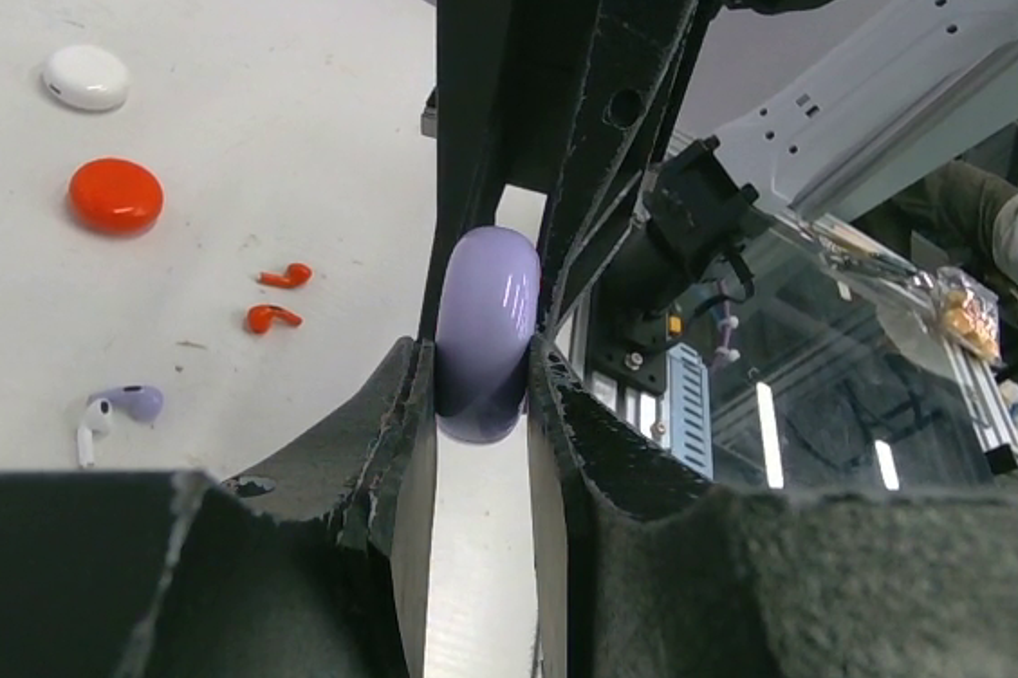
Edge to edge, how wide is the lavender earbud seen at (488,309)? 1.8 centimeters
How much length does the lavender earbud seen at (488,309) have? 4.5 centimeters
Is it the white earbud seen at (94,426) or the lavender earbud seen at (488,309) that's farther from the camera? the white earbud
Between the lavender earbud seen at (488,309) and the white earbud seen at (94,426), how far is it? 27.7 centimeters
